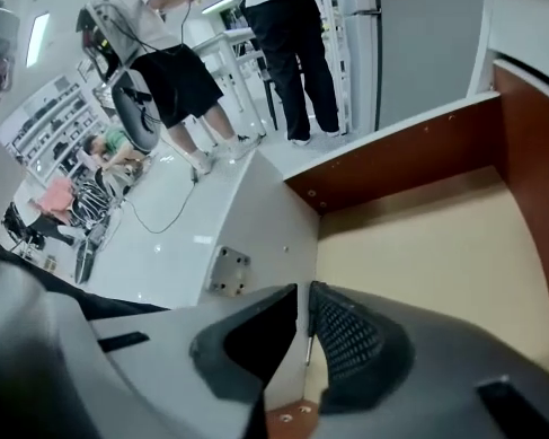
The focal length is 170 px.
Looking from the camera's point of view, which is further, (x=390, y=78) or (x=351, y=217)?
(x=390, y=78)

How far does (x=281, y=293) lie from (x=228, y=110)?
7.461ft

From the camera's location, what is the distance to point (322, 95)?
78.6cm

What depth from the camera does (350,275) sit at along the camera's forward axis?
0.660 ft

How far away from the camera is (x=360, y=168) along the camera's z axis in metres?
0.177

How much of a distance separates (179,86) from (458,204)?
119.7cm

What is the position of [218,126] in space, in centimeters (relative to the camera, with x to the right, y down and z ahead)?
(-38.2, -58.1, 100.3)

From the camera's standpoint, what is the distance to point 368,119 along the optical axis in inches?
17.03

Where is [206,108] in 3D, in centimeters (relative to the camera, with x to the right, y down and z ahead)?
(-42.9, -63.9, 88.7)

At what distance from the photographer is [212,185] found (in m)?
1.149

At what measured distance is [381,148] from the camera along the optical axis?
14.5 centimetres

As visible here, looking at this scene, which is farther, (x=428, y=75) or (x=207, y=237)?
(x=207, y=237)

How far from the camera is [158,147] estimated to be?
6.025ft

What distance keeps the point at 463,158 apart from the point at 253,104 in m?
1.252

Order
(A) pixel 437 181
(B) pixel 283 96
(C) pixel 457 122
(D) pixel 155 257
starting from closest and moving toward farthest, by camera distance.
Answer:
(C) pixel 457 122 < (A) pixel 437 181 < (B) pixel 283 96 < (D) pixel 155 257

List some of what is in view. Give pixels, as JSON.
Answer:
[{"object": "screwdriver", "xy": [309, 348]}]

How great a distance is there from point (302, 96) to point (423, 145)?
91.1 cm

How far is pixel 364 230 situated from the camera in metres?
0.211
